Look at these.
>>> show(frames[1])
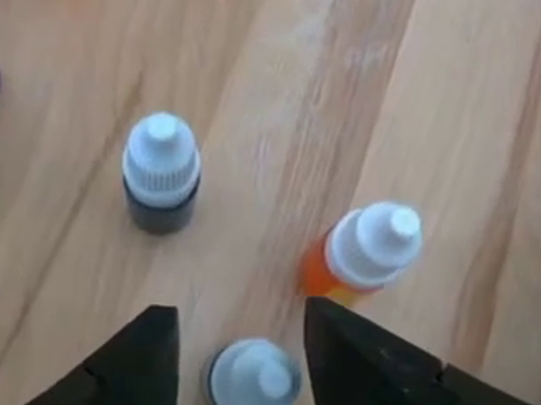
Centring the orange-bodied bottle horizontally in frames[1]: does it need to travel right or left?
Left.
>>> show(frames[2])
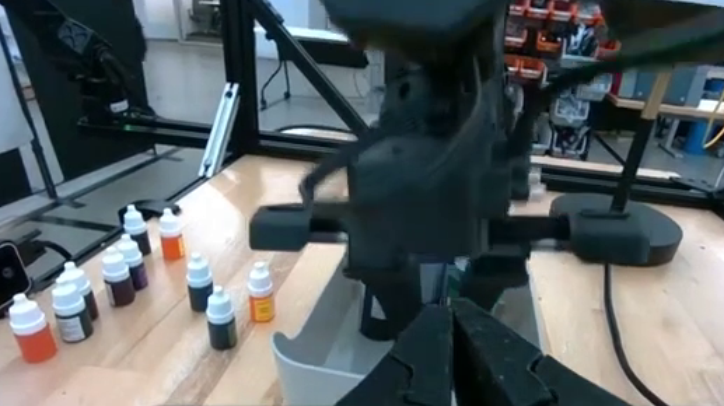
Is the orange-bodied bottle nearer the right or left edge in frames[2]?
Left.
